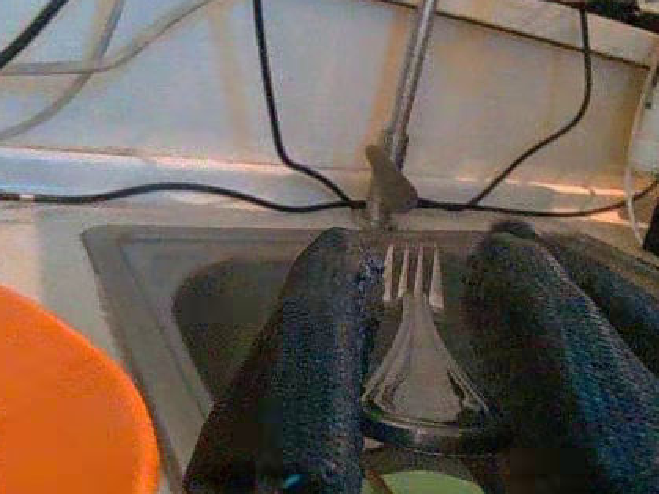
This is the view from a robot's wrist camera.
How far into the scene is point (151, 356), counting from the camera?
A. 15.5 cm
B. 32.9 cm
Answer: B
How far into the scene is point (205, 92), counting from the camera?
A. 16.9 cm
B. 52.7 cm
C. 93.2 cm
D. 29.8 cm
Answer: B
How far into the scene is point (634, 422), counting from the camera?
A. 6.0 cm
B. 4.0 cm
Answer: A
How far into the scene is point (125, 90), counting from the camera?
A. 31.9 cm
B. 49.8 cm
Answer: B
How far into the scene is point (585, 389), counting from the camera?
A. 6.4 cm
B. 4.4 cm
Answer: A
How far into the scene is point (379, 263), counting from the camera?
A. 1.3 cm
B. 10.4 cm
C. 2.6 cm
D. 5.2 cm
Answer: B
